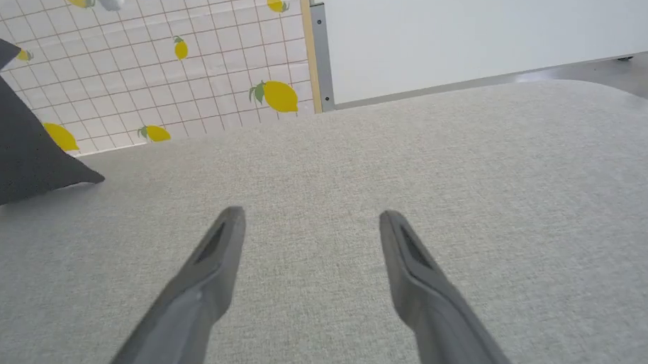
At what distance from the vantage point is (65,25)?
28.65 inches

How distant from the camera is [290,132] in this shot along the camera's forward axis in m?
0.36

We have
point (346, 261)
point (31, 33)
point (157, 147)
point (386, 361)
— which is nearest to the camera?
point (386, 361)

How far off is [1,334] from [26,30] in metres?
0.83

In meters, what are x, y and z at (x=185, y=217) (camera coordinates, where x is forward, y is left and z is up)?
(0.253, 0.103, -0.026)

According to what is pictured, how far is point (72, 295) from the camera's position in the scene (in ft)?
0.66

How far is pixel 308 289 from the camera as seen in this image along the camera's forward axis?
0.641 ft

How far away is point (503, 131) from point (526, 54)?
0.99 m

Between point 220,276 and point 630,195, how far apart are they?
280mm

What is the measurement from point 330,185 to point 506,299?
136 mm

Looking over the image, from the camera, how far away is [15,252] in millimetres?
240

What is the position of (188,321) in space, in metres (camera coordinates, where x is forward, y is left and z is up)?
(0.067, 0.027, -0.028)

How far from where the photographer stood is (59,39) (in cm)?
74.1

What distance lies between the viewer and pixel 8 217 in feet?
0.93

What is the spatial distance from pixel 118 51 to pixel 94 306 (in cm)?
77.3

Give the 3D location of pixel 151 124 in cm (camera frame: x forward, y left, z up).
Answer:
(88.5, 45.0, 15.1)

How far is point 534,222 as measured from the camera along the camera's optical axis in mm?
226

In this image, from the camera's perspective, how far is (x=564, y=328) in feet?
0.56

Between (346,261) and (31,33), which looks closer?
(346,261)

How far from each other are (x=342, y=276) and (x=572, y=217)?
0.15m

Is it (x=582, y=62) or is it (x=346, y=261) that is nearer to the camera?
(x=346, y=261)

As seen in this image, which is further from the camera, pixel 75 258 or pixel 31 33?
pixel 31 33

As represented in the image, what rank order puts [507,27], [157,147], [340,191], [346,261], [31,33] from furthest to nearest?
[507,27], [31,33], [157,147], [340,191], [346,261]
